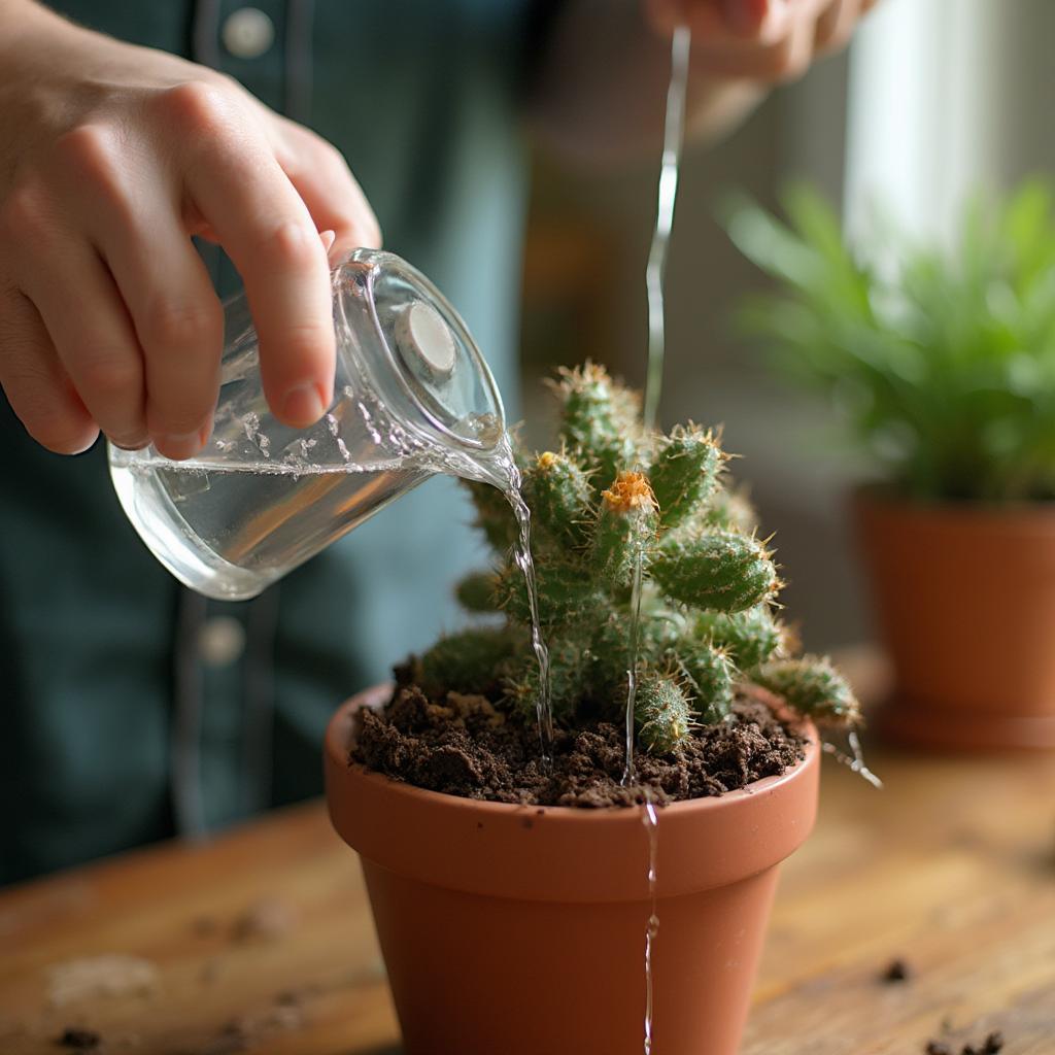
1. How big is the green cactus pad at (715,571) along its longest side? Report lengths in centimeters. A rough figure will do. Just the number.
3
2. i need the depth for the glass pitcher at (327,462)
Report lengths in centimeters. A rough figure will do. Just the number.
49
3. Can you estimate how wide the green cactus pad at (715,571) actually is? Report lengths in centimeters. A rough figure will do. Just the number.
2
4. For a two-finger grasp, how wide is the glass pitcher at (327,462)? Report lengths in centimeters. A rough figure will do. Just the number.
6
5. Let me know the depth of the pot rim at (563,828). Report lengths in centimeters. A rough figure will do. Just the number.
45
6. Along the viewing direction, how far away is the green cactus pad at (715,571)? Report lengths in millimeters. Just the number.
486
